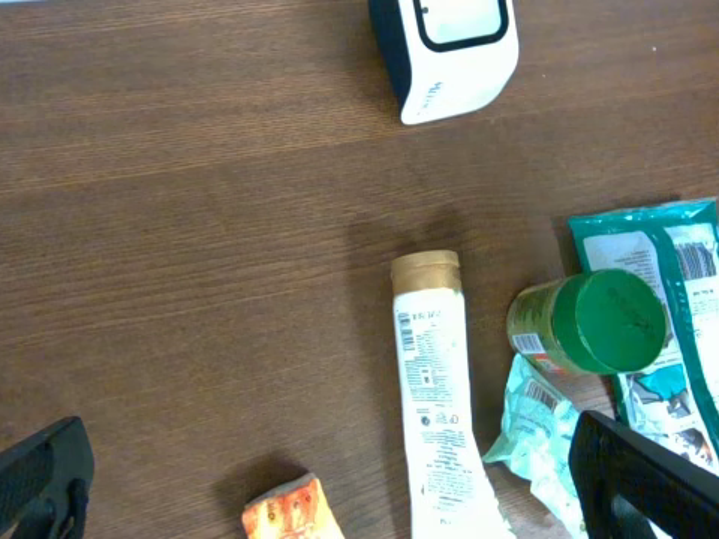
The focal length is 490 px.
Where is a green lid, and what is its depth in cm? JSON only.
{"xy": [610, 322], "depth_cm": 30.2}
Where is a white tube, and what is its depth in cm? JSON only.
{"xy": [457, 514], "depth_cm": 30.8}
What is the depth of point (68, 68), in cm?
35.6
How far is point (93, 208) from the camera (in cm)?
34.1
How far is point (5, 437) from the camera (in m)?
0.304
